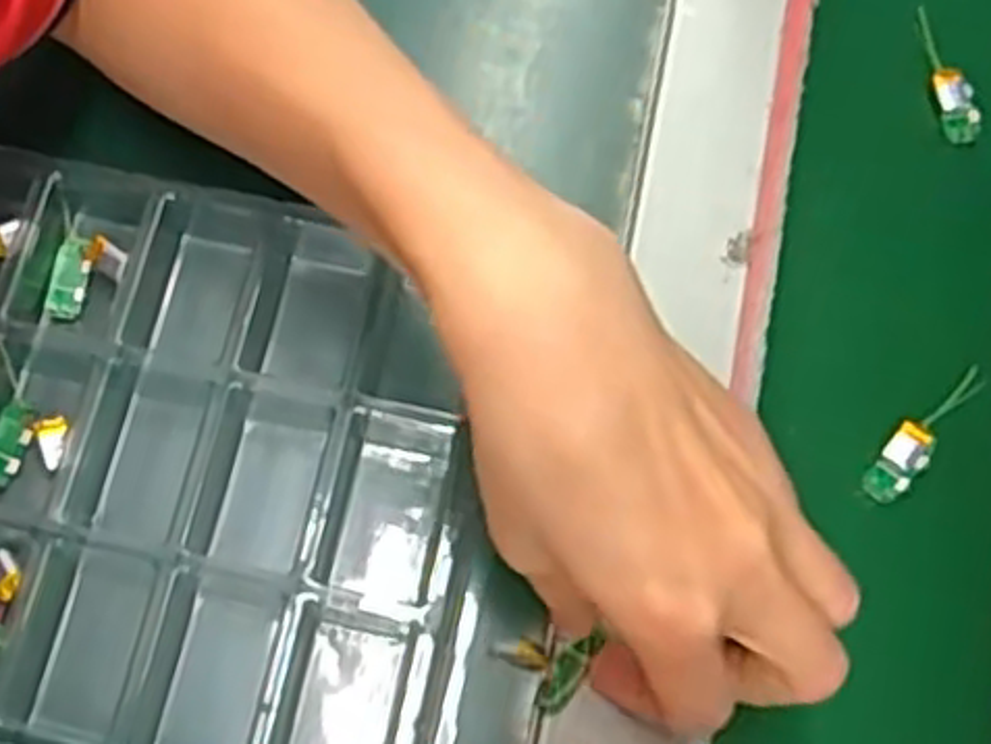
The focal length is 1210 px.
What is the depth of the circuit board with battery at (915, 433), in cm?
38.2
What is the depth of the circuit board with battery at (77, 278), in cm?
39.4
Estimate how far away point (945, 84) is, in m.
0.42
